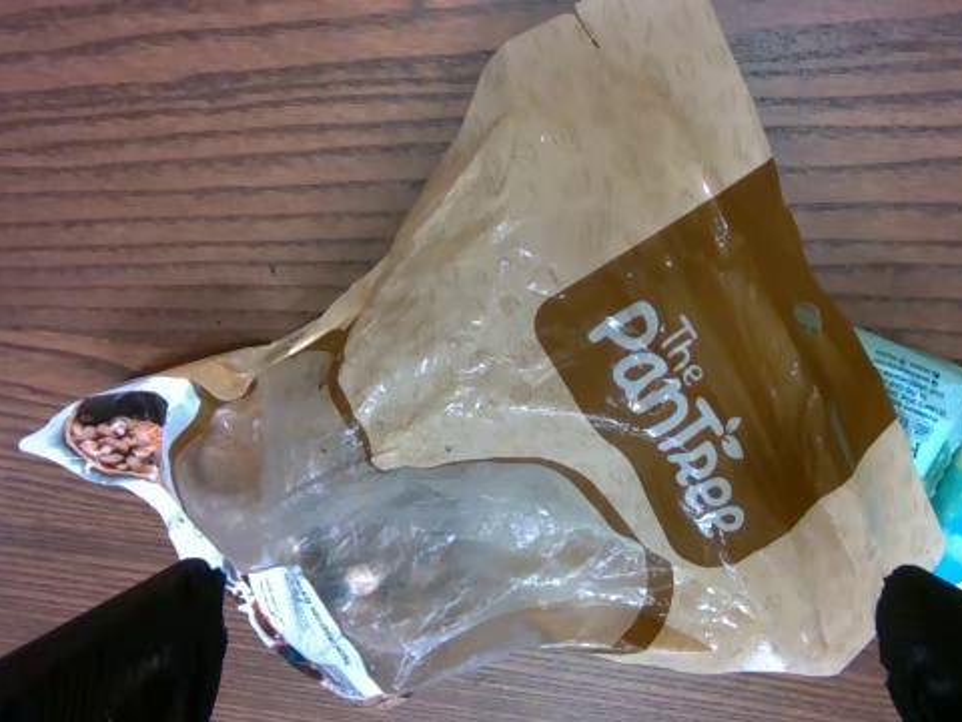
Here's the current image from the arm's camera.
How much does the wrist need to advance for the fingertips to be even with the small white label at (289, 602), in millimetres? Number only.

68

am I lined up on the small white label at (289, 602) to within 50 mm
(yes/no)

no

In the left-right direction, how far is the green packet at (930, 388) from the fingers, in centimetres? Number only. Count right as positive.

8.7

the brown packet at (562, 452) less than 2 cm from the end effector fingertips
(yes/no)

no

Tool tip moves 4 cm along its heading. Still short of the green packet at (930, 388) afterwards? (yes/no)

yes

